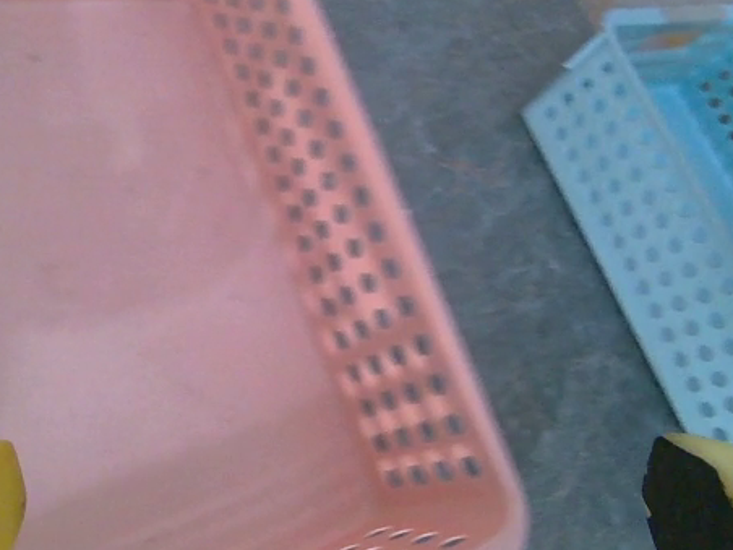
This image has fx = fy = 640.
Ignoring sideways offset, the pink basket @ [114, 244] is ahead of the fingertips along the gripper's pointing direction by 16.5 cm.
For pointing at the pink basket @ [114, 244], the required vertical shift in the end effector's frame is down.
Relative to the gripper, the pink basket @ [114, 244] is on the left.
